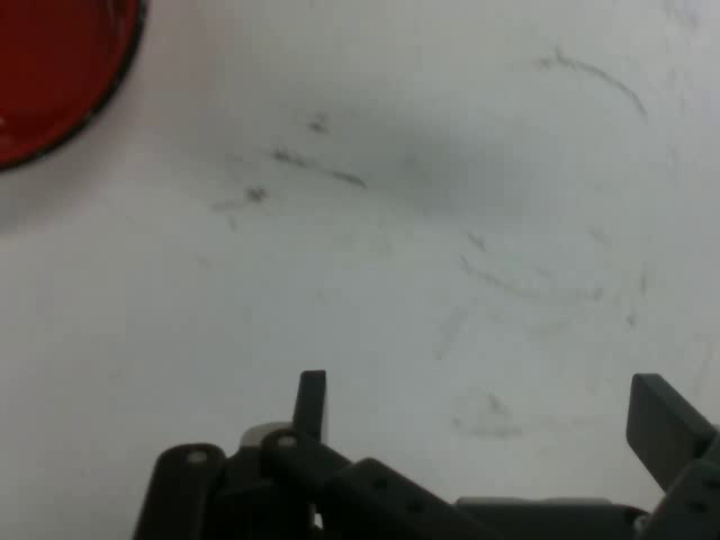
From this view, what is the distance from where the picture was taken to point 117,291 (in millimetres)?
340

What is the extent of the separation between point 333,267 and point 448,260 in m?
0.06

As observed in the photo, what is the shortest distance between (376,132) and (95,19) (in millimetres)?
141

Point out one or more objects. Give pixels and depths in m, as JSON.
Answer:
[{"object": "red bowl", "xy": [51, 73], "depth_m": 0.323}]

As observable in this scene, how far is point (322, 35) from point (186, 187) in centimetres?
10.0

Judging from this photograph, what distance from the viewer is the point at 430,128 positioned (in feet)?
1.09

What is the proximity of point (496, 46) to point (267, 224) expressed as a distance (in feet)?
0.46

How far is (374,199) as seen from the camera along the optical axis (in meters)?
0.33

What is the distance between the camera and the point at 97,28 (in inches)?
12.62

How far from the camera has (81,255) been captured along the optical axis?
13.36 inches

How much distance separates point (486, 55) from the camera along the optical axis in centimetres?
33.0

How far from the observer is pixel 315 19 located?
33.1 cm

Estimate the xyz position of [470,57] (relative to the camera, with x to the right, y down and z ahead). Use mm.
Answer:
(53, -102, 330)

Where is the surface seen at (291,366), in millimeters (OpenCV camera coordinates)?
(-34, 48, 337)

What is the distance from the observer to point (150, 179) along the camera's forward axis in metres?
0.34
